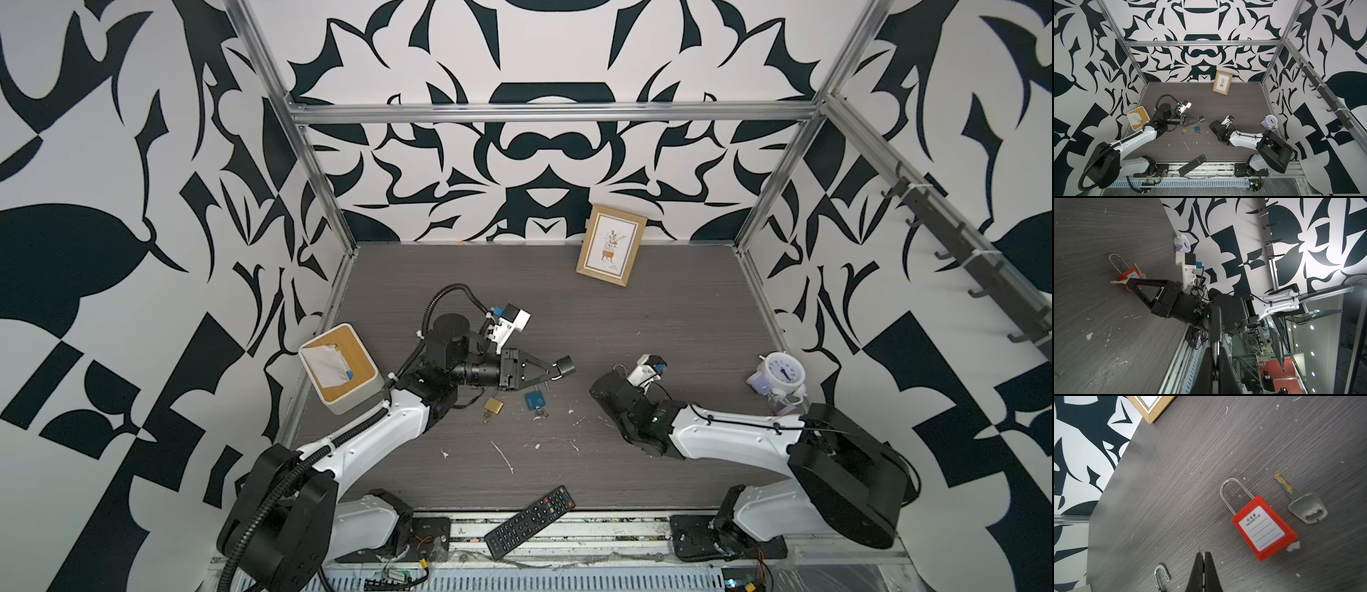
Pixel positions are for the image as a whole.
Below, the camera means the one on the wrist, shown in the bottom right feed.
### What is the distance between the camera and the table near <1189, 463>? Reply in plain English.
Along the camera's viewing axis, the table near <1189, 463> is 0.203 metres out.

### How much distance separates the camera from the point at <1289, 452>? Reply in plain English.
In camera coordinates, the point at <1289, 452> has a depth of 0.123 metres.

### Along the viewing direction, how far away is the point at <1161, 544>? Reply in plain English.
The distance between the lens and the point at <1161, 544> is 0.208 metres.

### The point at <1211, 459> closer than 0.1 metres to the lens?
No.

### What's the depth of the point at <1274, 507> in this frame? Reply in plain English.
The estimated depth of the point at <1274, 507> from the camera is 0.122 metres.

